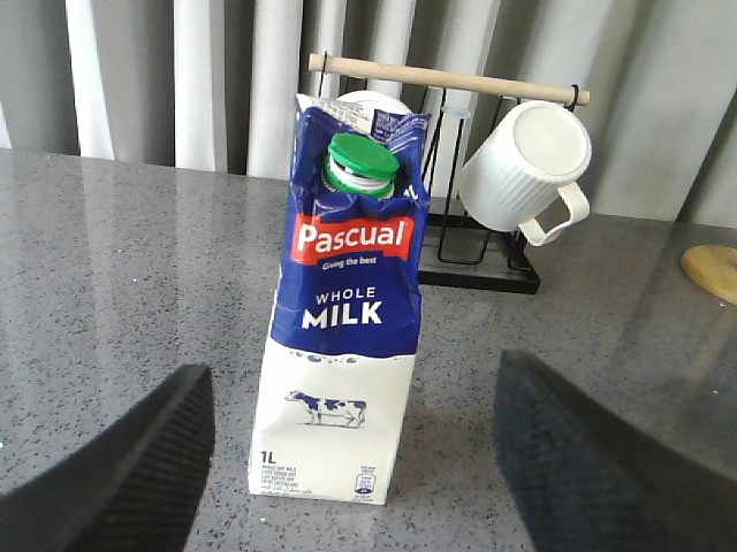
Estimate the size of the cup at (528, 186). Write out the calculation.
True size ~ 11.4 cm
Edge pixels: (493, 229), (581, 123)
Size in the image = sqrt((581 - 493)**2 + (229 - 123)**2) = 138 px
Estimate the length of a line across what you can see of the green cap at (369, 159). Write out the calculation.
True size ~ 2.8 cm
Edge pixels: (332, 140), (395, 172)
Size in the image = sqrt((395 - 332)**2 + (172 - 140)**2) = 71 px
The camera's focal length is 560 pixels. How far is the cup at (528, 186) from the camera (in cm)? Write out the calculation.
Depth = focal length * true size / size in the image = 560 * 11.4 / 138 = 46.3 cm
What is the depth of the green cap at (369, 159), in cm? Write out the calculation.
Depth = focal length * true size / size in the image = 560 * 2.8 / 71 = 22.1 cm
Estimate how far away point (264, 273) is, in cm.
49.4
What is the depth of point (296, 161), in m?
0.229
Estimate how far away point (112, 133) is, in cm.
63.9
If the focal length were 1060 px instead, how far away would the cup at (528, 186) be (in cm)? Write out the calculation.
Depth = focal length * true size / size in the image = 1060 * 11.4 / 138 = 87.6 cm
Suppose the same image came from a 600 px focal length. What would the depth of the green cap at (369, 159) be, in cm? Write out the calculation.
Depth = focal length * true size / size in the image = 600 * 2.8 / 71 = 23.7 cm
